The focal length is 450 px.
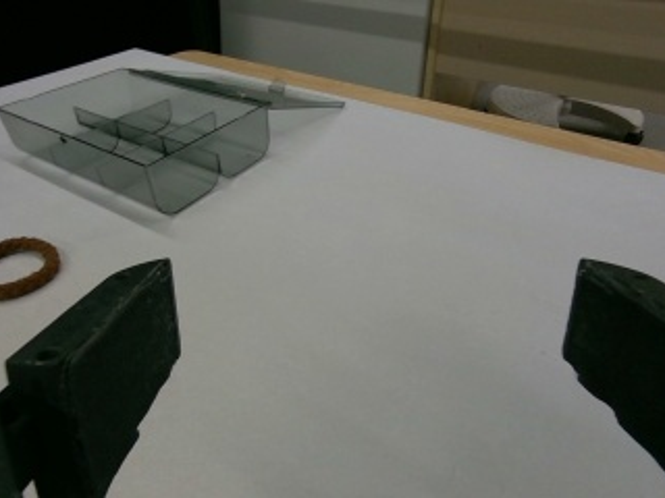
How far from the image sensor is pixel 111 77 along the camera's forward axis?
0.42 metres

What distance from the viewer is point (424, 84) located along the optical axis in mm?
1475

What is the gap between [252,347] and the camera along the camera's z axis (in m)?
0.22

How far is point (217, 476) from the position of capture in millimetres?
173

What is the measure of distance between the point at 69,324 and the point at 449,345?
188 millimetres

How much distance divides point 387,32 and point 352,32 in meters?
0.13

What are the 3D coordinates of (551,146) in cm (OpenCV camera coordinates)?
(21.0, -9.8, 43.2)

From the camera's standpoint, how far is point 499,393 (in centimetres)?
20.2

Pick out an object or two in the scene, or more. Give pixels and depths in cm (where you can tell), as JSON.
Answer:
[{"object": "ring", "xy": [5, 268]}, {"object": "box", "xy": [140, 133], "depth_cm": 38.4}]

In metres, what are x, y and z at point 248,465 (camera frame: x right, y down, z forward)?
(-0.033, 0.085, 0.176)

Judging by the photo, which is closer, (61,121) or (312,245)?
(312,245)

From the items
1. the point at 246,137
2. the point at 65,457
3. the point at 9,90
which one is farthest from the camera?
the point at 9,90

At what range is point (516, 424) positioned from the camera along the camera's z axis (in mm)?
190

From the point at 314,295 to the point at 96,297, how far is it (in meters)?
0.18

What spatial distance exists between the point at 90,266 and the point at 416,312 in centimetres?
19.5

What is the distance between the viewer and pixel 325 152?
1.270ft

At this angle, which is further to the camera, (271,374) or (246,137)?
(246,137)

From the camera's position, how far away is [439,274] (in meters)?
0.27
